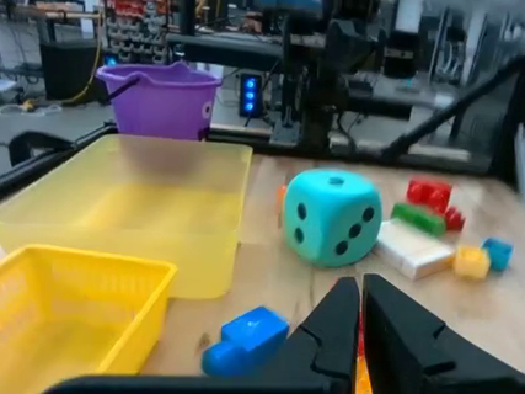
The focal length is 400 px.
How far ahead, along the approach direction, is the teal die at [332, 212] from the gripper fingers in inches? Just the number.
10.3

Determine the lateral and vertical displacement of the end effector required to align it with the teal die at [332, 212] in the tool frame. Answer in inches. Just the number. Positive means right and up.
(-0.1, -2.5)

